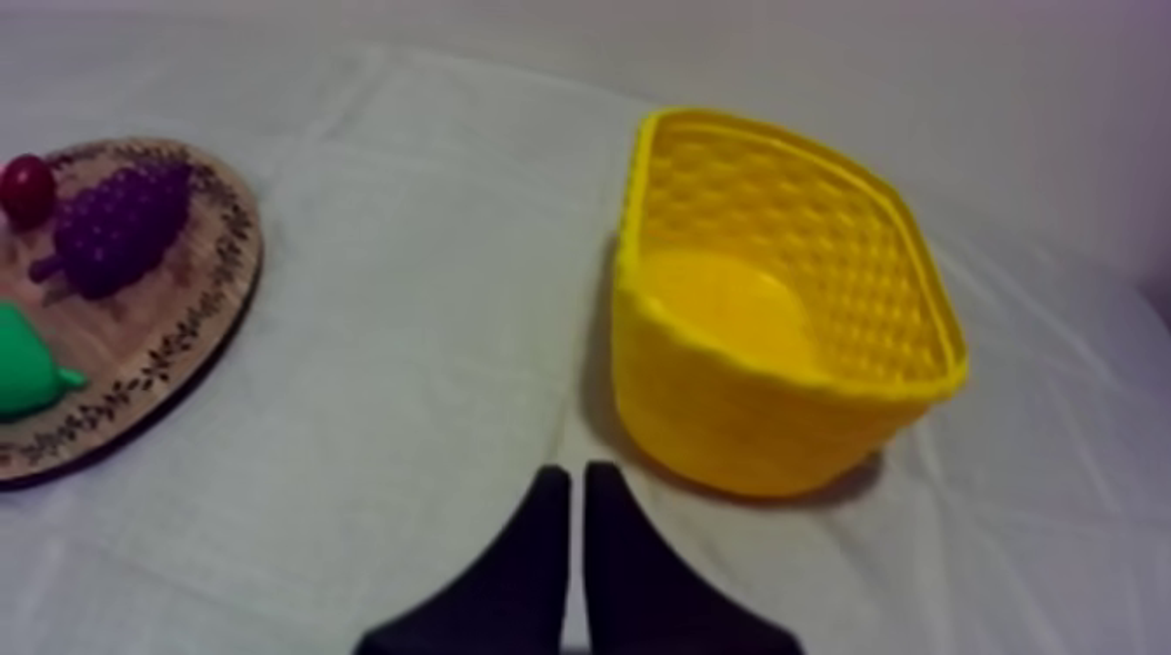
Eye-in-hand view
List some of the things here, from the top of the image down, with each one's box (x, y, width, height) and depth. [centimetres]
- yellow basket: [612, 108, 355, 388]; 45.4 cm
- brown patterned plate: [0, 138, 263, 350]; 30.6 cm
- purple toy grapes: [30, 162, 162, 138]; 31.2 cm

